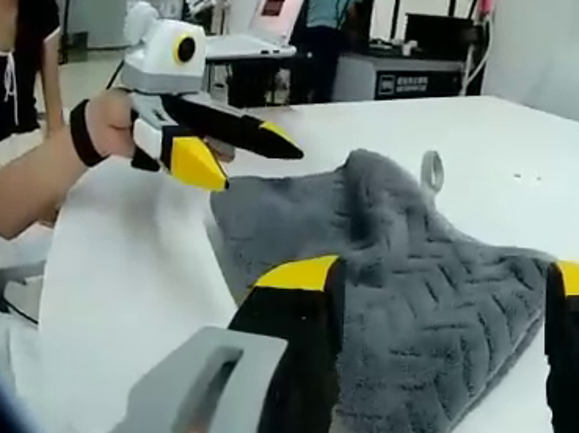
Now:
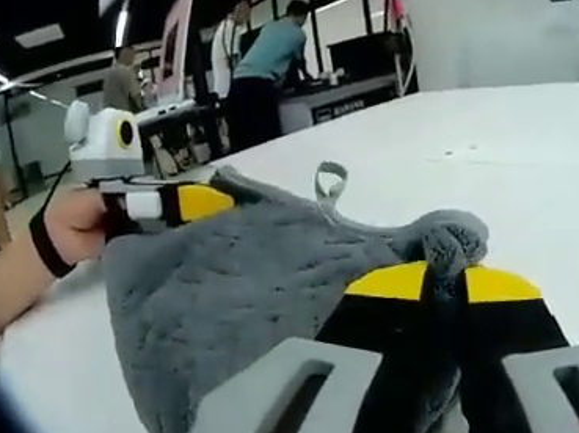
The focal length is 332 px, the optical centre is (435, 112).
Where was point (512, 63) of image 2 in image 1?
[576, 91]
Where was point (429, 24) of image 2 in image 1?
[511, 27]
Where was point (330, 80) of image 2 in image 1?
[402, 49]
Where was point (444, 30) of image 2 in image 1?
[523, 38]
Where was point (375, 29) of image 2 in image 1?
[457, 13]
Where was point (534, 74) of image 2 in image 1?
out of view
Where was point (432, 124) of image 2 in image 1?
[504, 139]
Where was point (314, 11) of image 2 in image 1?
out of view
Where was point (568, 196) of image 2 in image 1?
out of view
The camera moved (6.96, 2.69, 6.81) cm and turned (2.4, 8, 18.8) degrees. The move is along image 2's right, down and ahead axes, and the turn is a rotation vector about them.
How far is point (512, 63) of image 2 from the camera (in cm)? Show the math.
In image 1: (576, 91)
Lens distortion: too large to triangulate
Depth: about 270.3 cm
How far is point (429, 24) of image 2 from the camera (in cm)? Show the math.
In image 1: (511, 27)
Lens distortion: small
Without the rotation = (511, 27) rotated by (-2.4, -8, -18.8) degrees = (436, 31)
Disparity in x = 436 - 429 = 7 px, too small to triangulate
Depth: about 291.6 cm
